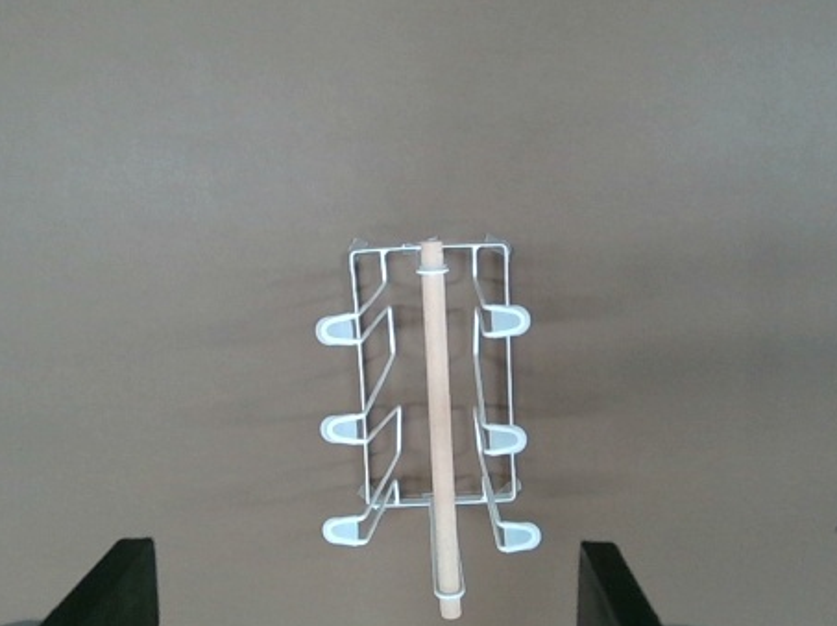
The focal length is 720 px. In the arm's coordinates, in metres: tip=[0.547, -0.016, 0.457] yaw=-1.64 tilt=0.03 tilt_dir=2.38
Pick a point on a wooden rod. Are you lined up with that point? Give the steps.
Wooden rod: at (433, 268)
Spot straight below the gripper: (412, 326)
Error right in the picture ≈ 0.018 m
Error up in the picture ≈ 0.058 m
Picture right, in the arm's axes = (cos(yaw), sin(yaw)) = (cos(-1.64), sin(-1.64)) = (-0.069, -0.998)
Picture up, in the arm's axes = (-sin(yaw), cos(yaw)) = (0.998, -0.069)
Move = error right × picture right + error up × picture up = 0.018 × (-0.069, -0.998) + 0.058 × (0.998, -0.069) = (0.057, -0.022) m
New position = tip + move = (0.547, -0.016) + (0.057, -0.022) = (0.604, -0.038) m
Distance to move = √(0.057² + (-0.022)²) = 0.061 m
Lined up (within 0.02 m)? 0.061 ≥ 0.02, so no
